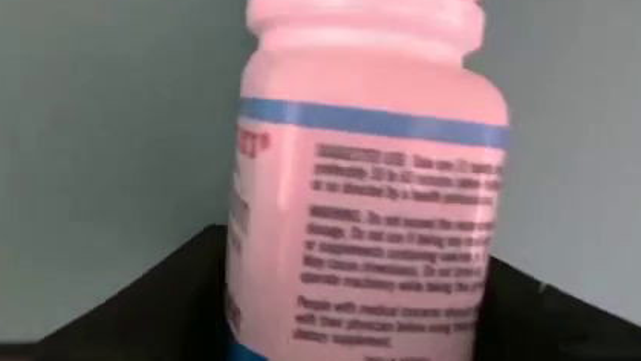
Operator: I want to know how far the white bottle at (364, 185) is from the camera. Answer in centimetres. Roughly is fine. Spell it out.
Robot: Seven centimetres.
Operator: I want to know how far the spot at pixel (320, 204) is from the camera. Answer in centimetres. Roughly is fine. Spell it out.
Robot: Seven centimetres.
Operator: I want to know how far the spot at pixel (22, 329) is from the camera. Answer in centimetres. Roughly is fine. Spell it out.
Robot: Ten centimetres.
